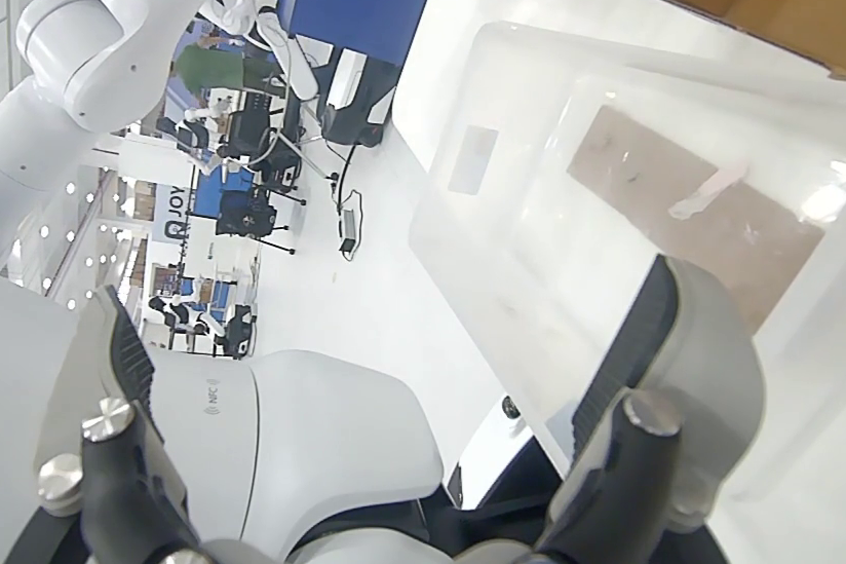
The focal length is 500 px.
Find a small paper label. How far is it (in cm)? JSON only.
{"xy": [468, 159], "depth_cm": 42.7}
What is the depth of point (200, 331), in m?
4.148
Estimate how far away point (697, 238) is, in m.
0.292
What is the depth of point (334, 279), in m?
3.099
